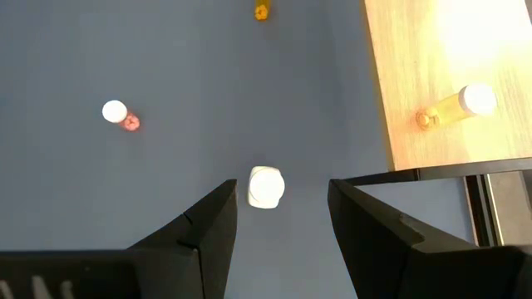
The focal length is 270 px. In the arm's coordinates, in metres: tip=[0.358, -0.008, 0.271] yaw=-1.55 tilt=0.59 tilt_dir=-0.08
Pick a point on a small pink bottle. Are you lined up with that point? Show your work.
Small pink bottle: pixel (119, 114)
Where the gripper would land: (262, 204)
Gap right in the picture ≈ -0.171 m
Gap up in the picture ≈ 0.105 m
Picture right, in the arm's axes = (cos(yaw), sin(yaw)) = (cos(-1.55), sin(-1.55)) = (0.021, -1.000)
Picture up, in the arm's axes = (-sin(yaw), cos(yaw)) = (1.000, 0.021)
Move = gap right × picture right + gap up × picture up = -0.171 × (0.021, -1.000) + 0.105 × (1.000, 0.021) = (0.101, 0.173) m
Target = tip + move = (0.358, -0.008) + (0.101, 0.173) = (0.459, 0.165) m
Length of the move = √(0.101² + 0.173²) = 0.200 m
Lined up (within 0.02 m)? 0.200 ≥ 0.02, so no
